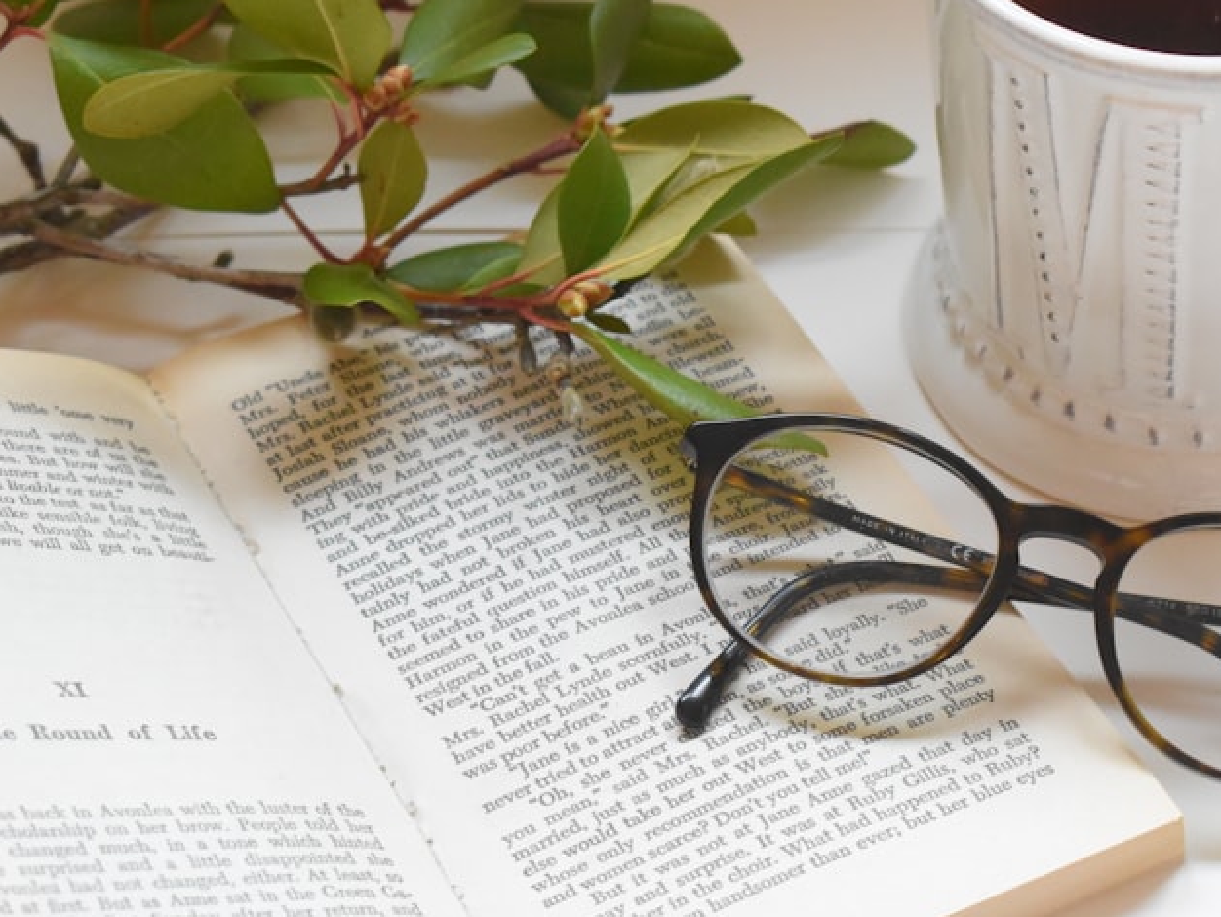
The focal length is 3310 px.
Q1. Can I get the width of the book page at pixel (x=590, y=664)? Roughly is fine. Reply in plain English.
A1. About 11 cm across.

Q2. Measure longest side of the book page at pixel (x=590, y=664). Roughly is fine. Reply in plain English.
A2. Around 17 cm, longest side.

Q3. How far into the scene is the book page at pixel (x=590, y=664), counting from the camera? Roughly is fine. Reply in plain English.
A3. 57 cm.

Q4. Distance between the tortoiseshell eyeglass frame at pixel (x=1044, y=588) and the book page at pixel (x=590, y=664) please
Roughly is fine. Reply in plain English.
A4. Best guess: 8 cm.

